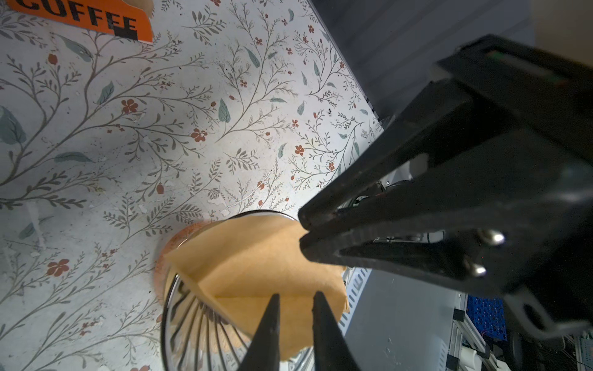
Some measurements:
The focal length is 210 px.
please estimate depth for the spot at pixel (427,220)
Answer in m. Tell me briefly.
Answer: From the viewpoint of this photo, the spot at pixel (427,220) is 0.062 metres away.
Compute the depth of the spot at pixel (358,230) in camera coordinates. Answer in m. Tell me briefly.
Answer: The camera is separated from the spot at pixel (358,230) by 0.075 metres.
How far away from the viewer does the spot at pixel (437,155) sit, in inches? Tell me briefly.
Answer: Along the camera's viewing axis, the spot at pixel (437,155) is 3.3 inches out.
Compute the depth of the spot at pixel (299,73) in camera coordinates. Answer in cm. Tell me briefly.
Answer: In this image, the depth of the spot at pixel (299,73) is roughly 39.7 centimetres.
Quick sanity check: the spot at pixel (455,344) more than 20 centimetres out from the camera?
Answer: yes
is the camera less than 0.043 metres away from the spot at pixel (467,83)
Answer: no
